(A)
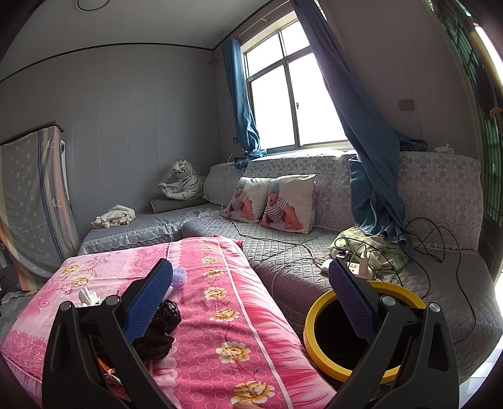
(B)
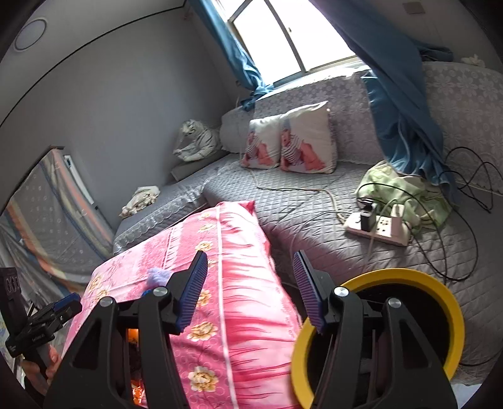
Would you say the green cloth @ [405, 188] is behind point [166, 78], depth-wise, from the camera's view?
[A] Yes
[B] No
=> [B]
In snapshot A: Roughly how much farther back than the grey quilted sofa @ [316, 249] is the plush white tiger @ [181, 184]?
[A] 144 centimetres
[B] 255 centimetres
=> [A]
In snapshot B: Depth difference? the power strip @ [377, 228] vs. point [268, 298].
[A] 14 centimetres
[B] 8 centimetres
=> [B]
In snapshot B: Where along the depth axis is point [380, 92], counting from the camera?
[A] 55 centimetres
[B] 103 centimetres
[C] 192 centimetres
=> [A]
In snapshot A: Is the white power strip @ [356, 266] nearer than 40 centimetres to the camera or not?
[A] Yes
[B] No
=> [B]
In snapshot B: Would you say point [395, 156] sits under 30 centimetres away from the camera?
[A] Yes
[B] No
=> [B]
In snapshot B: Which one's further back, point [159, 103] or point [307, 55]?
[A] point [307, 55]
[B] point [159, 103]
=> [B]
